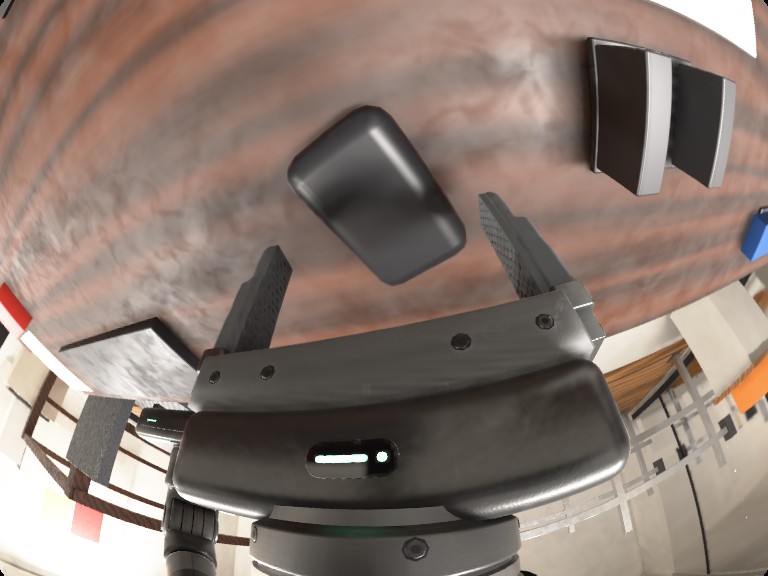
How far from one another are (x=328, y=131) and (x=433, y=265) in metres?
0.11

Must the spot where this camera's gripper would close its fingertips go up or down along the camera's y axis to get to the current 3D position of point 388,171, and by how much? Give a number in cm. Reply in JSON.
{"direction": "up", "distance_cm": 3.2}

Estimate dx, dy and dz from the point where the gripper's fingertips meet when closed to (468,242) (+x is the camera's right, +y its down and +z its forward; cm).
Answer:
(6.7, -0.5, 5.7)

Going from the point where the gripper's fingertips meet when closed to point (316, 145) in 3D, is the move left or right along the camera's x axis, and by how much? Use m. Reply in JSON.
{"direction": "left", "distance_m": 0.032}

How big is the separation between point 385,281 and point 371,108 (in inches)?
4.39

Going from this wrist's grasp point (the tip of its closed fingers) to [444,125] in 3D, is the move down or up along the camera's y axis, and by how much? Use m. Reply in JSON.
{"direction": "up", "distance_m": 0.068}

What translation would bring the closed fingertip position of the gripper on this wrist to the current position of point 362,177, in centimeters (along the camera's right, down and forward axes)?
(-0.8, -2.9, -0.8)

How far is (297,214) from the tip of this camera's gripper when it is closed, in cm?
7.2

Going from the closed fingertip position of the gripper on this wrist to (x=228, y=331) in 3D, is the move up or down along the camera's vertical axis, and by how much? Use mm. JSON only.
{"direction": "down", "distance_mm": 48}

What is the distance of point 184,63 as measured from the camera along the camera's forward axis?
108mm

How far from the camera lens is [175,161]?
0.15m

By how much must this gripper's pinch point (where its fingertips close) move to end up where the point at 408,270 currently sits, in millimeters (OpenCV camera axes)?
(19, 18, 36)

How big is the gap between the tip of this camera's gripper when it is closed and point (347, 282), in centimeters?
8.9

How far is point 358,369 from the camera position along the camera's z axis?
6.5cm

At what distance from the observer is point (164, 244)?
0.647 ft

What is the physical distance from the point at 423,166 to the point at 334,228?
0.06m

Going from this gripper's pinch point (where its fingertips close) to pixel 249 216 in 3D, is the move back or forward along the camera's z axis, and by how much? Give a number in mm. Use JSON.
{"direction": "forward", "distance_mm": 36}

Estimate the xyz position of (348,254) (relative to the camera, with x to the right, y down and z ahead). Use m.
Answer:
(-0.027, -0.025, 0.214)

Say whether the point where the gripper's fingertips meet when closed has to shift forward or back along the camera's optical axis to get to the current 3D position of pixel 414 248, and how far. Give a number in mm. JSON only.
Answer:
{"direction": "forward", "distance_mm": 24}

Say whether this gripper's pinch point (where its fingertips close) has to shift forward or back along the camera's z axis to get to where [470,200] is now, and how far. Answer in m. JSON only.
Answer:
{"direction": "forward", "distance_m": 0.034}
